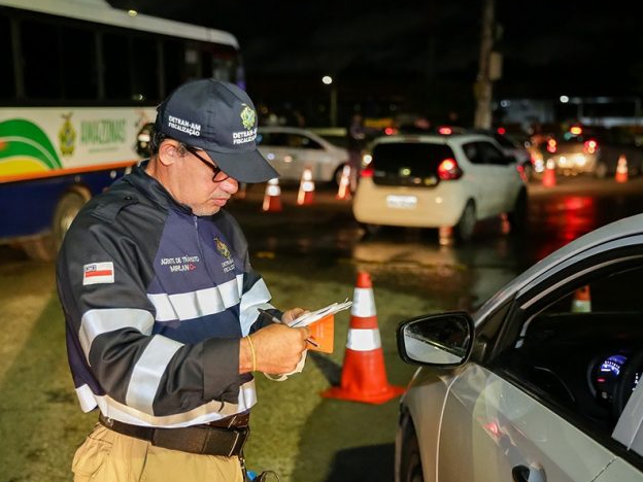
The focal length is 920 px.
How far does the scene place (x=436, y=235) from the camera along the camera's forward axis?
564 inches

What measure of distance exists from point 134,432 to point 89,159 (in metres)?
9.89

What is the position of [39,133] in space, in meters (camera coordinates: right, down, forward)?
(-3.34, -1.28, 10.82)

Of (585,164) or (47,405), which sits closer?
(47,405)

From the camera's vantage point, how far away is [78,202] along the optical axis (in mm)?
11661

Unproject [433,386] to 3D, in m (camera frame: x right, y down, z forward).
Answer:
(0.43, 0.56, 3.53)

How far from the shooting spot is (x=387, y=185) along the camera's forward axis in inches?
537

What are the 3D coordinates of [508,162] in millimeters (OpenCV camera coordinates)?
(3058, -1289, 15079)

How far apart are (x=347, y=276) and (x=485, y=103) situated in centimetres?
1891

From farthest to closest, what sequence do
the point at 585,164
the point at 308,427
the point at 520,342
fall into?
the point at 585,164
the point at 308,427
the point at 520,342

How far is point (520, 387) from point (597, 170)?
2492 centimetres

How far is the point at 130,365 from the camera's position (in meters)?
2.14

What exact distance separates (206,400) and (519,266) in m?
9.80

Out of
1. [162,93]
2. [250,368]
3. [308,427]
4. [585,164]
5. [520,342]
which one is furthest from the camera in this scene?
[585,164]

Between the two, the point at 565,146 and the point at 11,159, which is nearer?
the point at 11,159

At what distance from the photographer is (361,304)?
240 inches

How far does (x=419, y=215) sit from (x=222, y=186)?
1113 cm

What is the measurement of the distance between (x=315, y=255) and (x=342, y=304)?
943cm

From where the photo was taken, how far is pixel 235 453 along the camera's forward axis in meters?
2.61

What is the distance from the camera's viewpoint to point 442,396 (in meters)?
3.37

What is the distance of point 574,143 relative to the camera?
1050 inches

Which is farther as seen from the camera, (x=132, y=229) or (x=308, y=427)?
(x=308, y=427)

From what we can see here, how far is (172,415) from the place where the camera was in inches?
91.7
